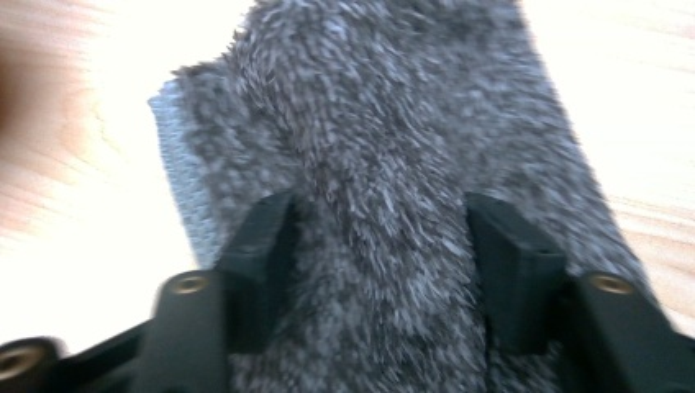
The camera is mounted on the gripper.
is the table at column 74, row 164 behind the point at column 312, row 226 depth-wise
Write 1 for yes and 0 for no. 1
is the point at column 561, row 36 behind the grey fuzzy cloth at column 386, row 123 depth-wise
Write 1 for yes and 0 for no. 1
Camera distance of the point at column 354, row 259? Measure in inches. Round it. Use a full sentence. The point at column 354, row 259 appears at a camera distance of 4 in.
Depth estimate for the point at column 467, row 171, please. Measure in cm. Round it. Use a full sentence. The camera is separated from the point at column 467, row 171 by 10 cm.
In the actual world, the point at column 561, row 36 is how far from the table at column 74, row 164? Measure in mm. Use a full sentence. Measured in 3D, the distance from the point at column 561, row 36 to the table at column 74, row 164 is 191 mm.
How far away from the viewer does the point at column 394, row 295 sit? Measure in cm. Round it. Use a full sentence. In this image, the depth of the point at column 394, row 295 is roughly 9 cm.
